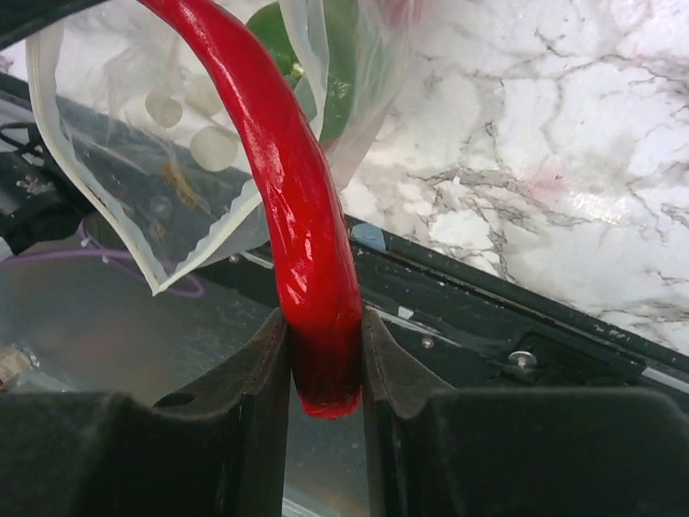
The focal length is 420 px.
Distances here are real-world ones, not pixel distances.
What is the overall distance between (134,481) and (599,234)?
395 millimetres

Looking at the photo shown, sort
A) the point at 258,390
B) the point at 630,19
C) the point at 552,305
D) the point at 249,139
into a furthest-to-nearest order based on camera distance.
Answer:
the point at 552,305, the point at 630,19, the point at 249,139, the point at 258,390

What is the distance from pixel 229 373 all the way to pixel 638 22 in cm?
35.0

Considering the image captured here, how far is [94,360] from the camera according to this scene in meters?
0.693

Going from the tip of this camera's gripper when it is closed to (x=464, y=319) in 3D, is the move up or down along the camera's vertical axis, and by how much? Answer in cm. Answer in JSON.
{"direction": "down", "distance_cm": 4.1}

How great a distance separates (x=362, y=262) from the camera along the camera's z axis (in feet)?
1.464

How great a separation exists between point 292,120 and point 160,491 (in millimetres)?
89

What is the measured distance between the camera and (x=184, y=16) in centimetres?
10.5

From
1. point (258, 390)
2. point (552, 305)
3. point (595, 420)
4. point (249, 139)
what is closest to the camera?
point (595, 420)

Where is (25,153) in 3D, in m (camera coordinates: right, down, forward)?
(-0.380, -0.127, 0.493)

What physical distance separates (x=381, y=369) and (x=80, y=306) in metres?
0.686

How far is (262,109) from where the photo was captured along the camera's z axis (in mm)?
107

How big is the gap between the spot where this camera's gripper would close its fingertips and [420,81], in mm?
265

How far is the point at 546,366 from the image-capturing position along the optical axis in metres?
0.426

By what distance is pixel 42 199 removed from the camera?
38.9cm

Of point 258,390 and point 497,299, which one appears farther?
point 497,299

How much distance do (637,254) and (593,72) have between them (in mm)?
156

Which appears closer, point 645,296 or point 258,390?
point 258,390

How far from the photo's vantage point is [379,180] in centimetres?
39.6

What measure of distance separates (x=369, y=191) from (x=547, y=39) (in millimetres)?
185

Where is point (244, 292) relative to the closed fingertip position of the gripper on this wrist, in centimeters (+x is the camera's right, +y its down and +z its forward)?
(-11.8, 1.9, 36.4)

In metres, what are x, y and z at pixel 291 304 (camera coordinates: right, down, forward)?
(-0.016, 0.013, 0.123)

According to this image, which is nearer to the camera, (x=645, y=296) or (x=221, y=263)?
(x=645, y=296)

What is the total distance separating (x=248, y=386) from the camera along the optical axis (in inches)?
3.20

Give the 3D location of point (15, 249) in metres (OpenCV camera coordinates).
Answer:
(-0.313, -0.011, 0.394)

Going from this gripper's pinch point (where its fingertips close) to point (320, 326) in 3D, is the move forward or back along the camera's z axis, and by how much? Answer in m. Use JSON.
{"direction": "back", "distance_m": 0.026}

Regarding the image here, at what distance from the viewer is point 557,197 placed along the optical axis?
35.3cm
